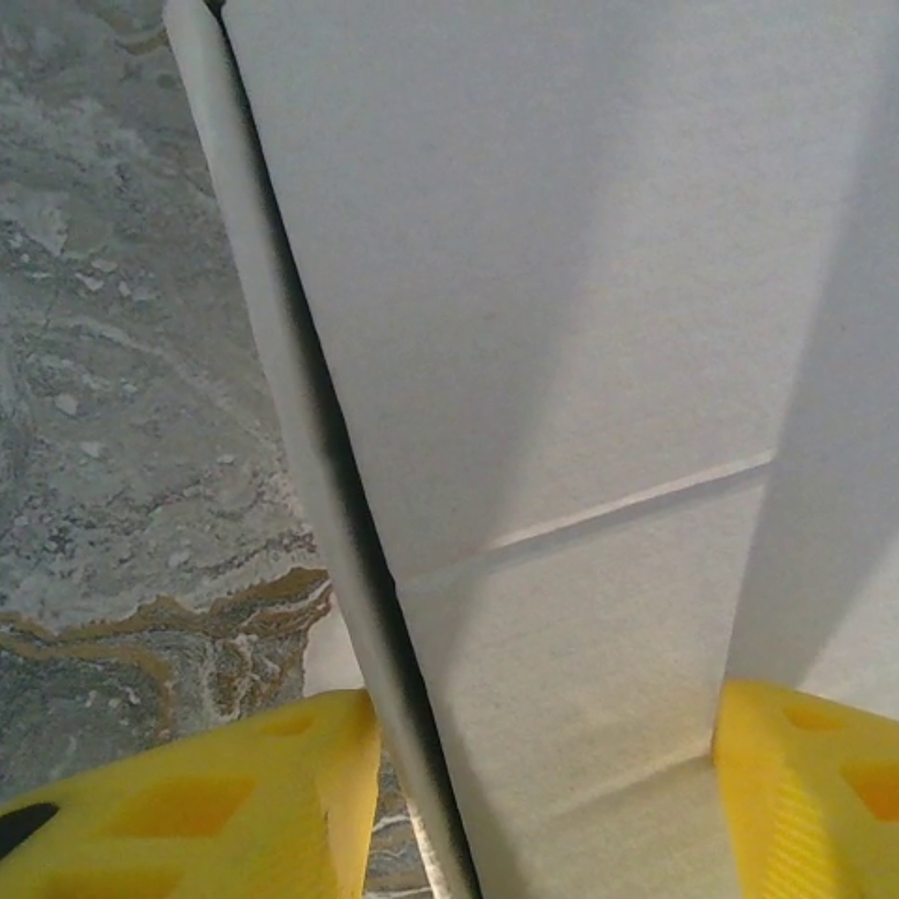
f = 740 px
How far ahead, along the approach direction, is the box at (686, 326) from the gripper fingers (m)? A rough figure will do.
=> Estimated 0.02 m.
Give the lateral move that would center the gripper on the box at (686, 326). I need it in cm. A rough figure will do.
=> Best guess: 2 cm to the right.
